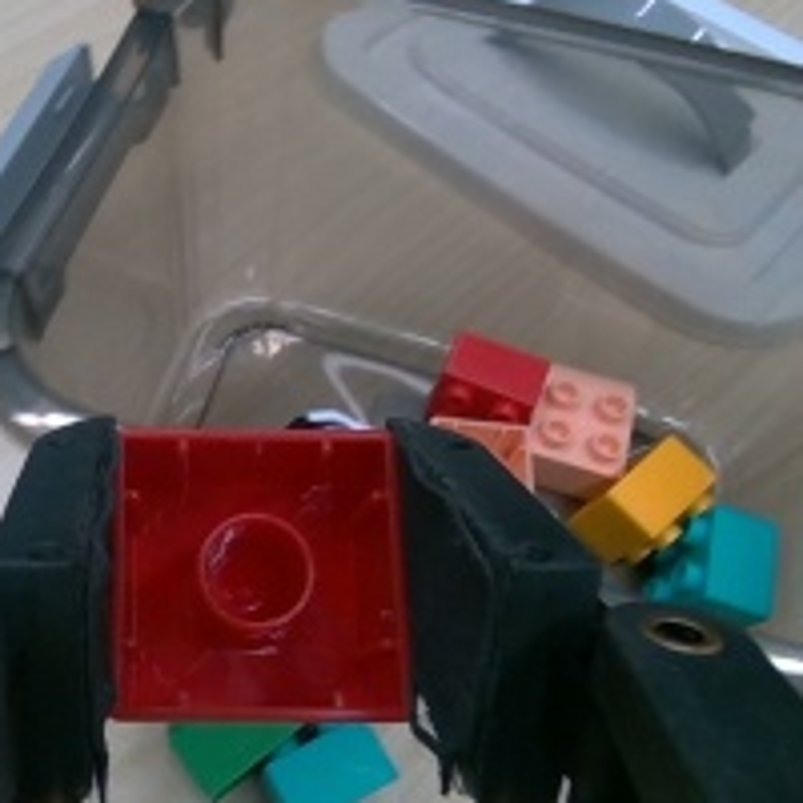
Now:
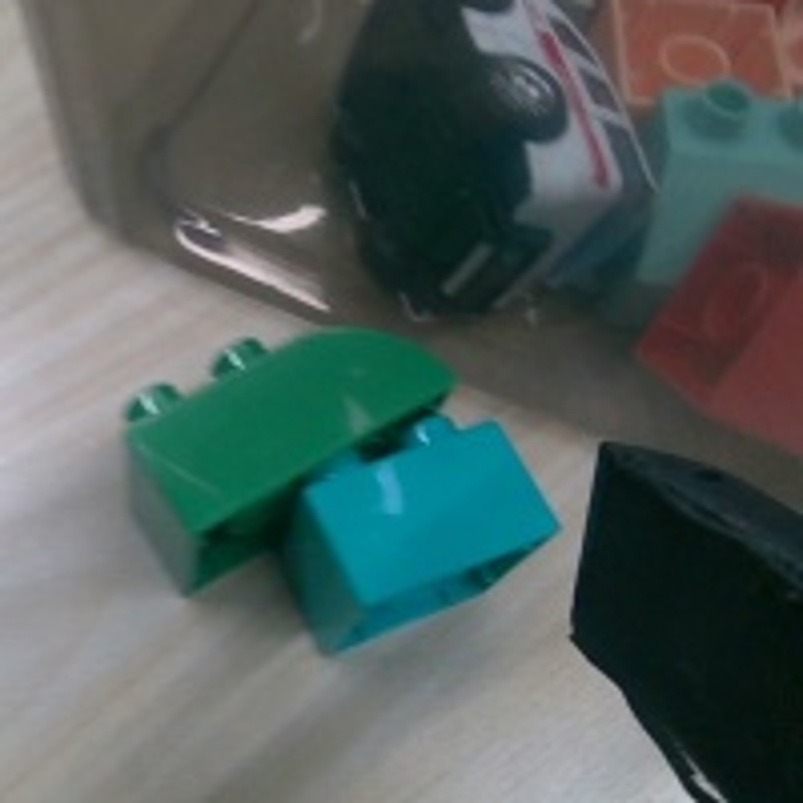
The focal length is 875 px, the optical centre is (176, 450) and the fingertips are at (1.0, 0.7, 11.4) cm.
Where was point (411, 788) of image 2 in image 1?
out of view
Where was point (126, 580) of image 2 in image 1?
out of view
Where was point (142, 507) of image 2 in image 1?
[178, 759]
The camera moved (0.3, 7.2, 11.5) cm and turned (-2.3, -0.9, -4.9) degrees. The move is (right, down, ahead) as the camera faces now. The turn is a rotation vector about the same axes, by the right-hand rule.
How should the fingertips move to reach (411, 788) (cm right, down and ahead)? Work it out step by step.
Same point in image 1: out of view, so can't triangulate
Depth by eye ≈ 13.6 cm
Right of the camera = (x - centre x) × depth / focal length = (411 - 176) × 13.6 / 875 = 3.7 cm
Down from the camera = (y - centre y) × depth / focal length = (788 - 450) × 13.6 / 875 = 5.3 cm
Offset = (right, down, depth) - fingertips = (3.7, 5.3, 13.6) - (1.0, 0.7, 11.4) = (2.7, 4.6, 2.2) cm
Between the fingers? no
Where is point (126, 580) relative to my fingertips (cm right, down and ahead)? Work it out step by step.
Same point in image 1: out of view, so can't triangulate
Depth by eye ≈ 15.0 cm
Right of the camera = (x - centre x) × depth / focal length = (126 - 176) × 15.0 / 875 = -0.9 cm
Down from the camera = (y - centre y) × depth / focal length = (580 - 450) × 15.0 / 875 = 2.2 cm
Offset = (right, down, depth) - fingertips = (-0.9, 2.2, 15.0) - (1.0, 0.7, 11.4) = (-1.9, 1.5, 3.6) cm
Between the fingers? no
